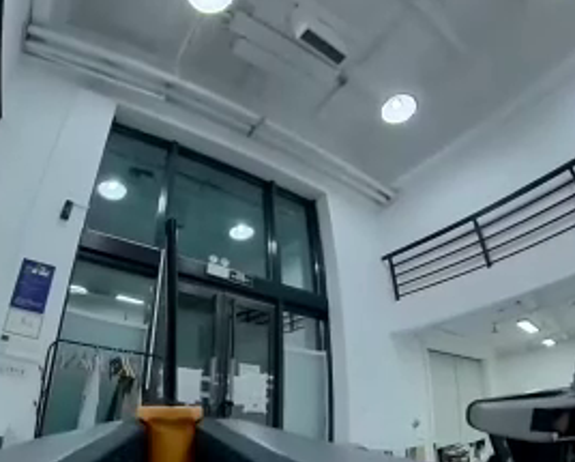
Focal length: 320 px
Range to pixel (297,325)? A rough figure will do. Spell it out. fourteen feet
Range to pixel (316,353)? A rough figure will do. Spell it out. fourteen feet
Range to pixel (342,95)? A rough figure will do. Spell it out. seventeen feet
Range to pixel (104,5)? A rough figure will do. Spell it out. eleven feet
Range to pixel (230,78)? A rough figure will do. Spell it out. fifteen feet
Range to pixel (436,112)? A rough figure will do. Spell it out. nineteen feet
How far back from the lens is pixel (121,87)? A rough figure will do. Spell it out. twelve feet
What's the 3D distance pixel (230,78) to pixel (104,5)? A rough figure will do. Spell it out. seven feet
